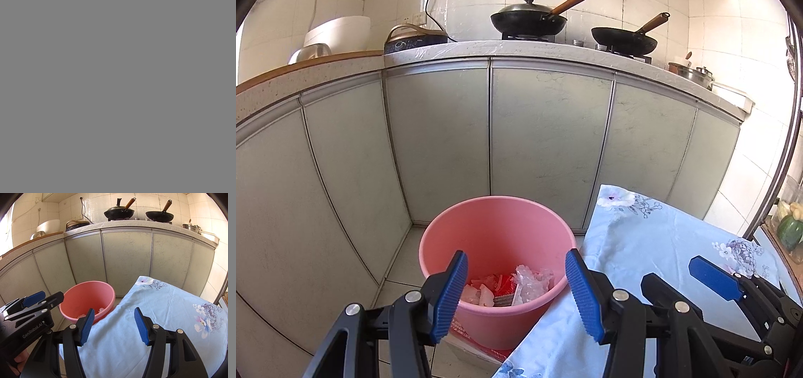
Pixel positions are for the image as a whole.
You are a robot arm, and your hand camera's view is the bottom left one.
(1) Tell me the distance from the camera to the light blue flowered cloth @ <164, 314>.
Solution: 237 mm
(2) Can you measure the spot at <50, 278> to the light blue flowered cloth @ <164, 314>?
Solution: 774 mm
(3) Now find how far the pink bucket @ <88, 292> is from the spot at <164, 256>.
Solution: 630 mm
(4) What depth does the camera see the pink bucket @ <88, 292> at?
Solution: 425 mm
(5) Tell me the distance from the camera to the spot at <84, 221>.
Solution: 736 mm
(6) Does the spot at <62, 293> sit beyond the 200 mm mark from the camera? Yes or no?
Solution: no
